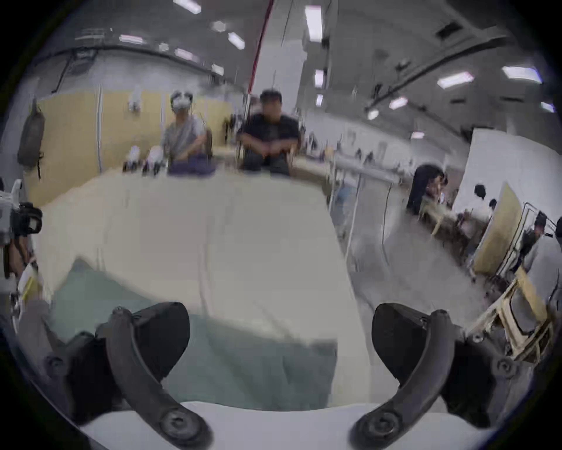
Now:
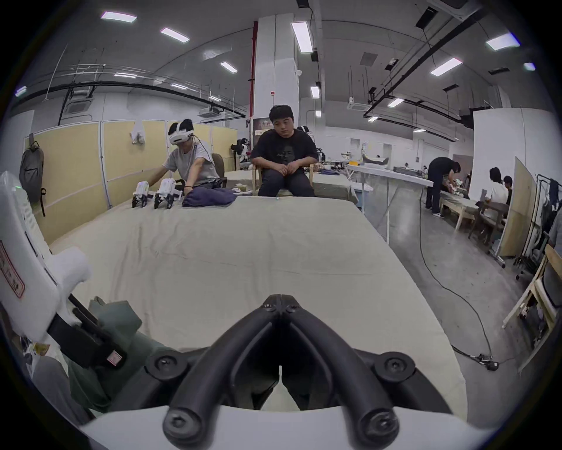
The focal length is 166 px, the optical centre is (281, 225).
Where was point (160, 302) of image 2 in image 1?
[139, 247]
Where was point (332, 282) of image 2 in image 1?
[269, 247]
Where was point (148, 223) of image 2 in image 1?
[133, 187]
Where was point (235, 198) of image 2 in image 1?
[214, 170]
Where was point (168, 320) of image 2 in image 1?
[143, 259]
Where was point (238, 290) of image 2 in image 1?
[197, 242]
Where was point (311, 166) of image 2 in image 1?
[291, 150]
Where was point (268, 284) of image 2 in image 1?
[218, 244]
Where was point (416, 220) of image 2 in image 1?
[392, 218]
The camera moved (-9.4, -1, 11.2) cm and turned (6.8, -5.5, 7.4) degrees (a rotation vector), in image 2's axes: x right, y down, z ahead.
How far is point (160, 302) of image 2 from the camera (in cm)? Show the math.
Same point in image 1: (139, 247)
Lens distortion: too large to triangulate
Depth by eye ≈ 27.5 cm
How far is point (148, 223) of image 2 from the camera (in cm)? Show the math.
Same point in image 1: (133, 187)
Lens distortion: too large to triangulate
Depth by eye ≈ 66.6 cm
